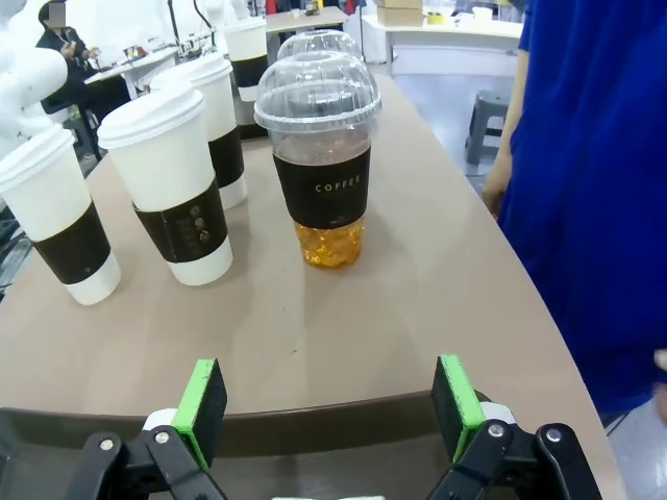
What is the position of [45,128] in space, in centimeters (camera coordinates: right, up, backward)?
(-63.9, 29.1, -62.2)

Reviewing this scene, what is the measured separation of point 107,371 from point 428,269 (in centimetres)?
29.0

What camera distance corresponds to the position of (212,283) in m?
0.334

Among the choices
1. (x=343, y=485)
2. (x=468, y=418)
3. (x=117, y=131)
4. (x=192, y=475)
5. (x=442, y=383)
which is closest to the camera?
(x=192, y=475)

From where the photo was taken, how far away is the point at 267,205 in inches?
16.64

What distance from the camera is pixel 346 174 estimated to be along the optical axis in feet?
0.860

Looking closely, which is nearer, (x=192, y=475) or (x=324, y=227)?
(x=192, y=475)

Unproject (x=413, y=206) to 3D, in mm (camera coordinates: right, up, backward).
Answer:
(85, 58, -399)

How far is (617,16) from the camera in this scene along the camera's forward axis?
0.652 feet

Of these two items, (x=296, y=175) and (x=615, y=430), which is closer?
(x=296, y=175)

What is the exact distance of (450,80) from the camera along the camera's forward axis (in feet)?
12.022

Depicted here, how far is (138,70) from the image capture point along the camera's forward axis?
6.671ft

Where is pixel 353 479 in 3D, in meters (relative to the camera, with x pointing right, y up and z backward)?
(0.011, -0.128, -0.195)

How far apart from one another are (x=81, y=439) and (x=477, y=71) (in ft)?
16.275

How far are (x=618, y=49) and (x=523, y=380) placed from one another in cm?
28.0

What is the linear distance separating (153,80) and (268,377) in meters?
0.303

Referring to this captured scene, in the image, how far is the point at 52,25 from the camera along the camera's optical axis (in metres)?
1.831

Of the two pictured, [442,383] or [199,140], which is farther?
[199,140]

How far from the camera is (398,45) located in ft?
5.133

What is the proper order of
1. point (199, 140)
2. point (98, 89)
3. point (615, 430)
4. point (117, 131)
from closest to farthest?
point (117, 131)
point (199, 140)
point (615, 430)
point (98, 89)

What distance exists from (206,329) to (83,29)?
305.4 cm

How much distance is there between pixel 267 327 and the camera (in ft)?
0.958

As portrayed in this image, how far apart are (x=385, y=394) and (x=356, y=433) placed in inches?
1.57
